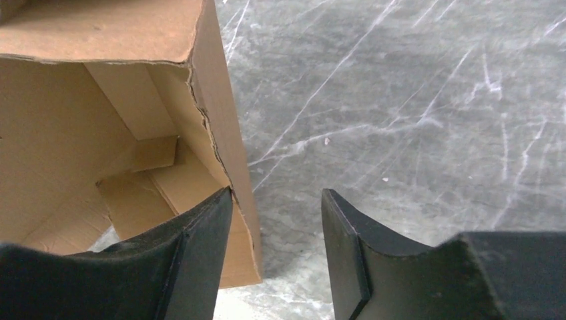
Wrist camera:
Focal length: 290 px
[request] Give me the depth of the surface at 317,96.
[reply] Roughly 35.1 cm
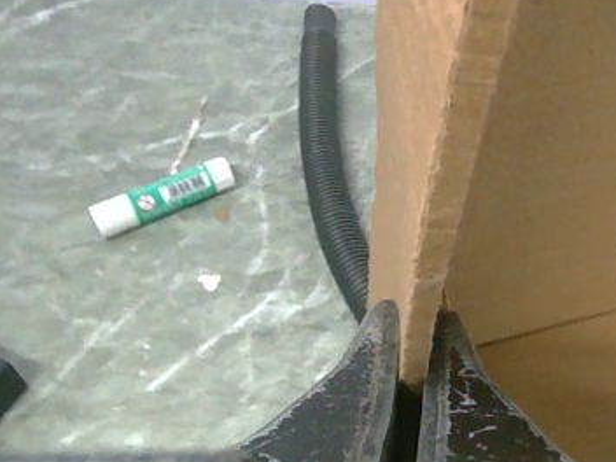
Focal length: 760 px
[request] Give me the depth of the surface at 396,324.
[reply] Roughly 12.5 cm
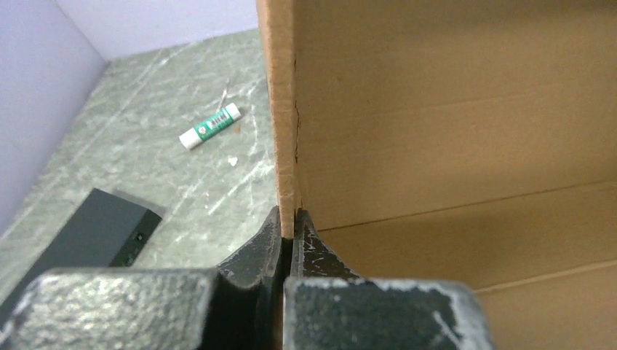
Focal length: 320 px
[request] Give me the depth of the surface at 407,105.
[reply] Roughly 16.5 cm
